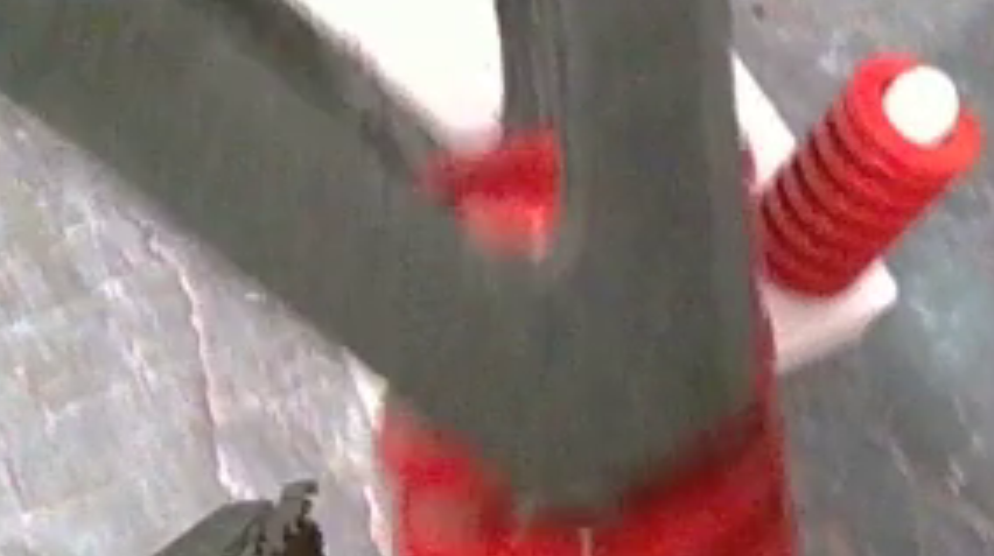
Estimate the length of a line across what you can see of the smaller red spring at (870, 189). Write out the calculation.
Actual size ≈ 2.8 cm
Edge pixels: (812, 131), (908, 227)
Size in the image = sqrt((908 - 812)^2 + (227 - 131)^2) = 136 px
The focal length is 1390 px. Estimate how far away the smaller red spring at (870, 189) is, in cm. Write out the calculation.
Depth = focal length * actual size / size in the image = 1390 * 2.8 / 136 = 28.6 cm
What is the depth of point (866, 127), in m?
0.270
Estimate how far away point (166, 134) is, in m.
0.070
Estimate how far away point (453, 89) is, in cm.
30.3
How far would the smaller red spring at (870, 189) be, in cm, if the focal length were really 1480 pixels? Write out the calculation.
Depth = focal length * actual size / size in the image = 1480 * 2.8 / 136 = 30.5 cm
